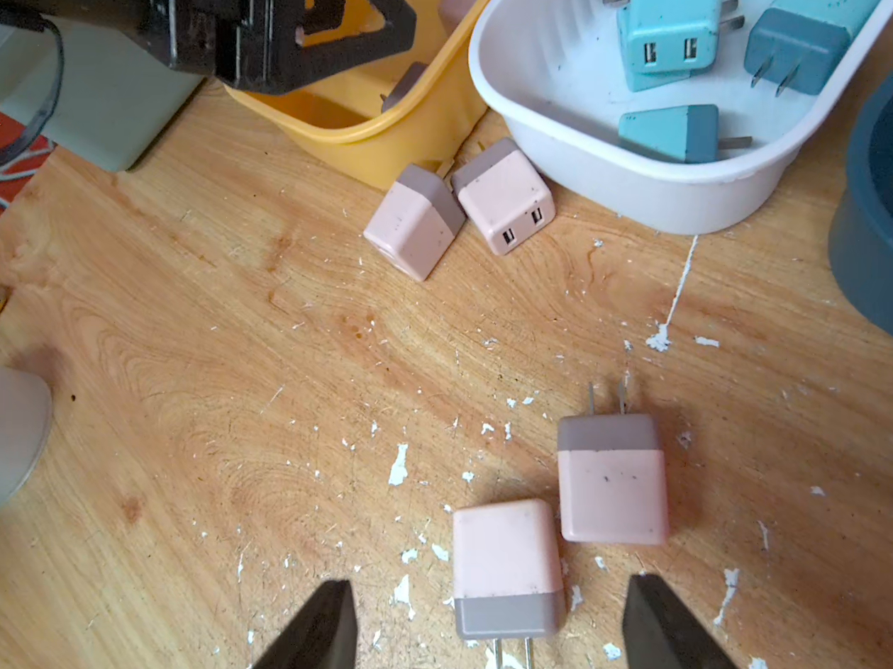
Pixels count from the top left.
Input: Can you tell me the distance from the gripper's fingers to the pink plug @ x=508, y=568 in cm?
Output: 9.9 centimeters
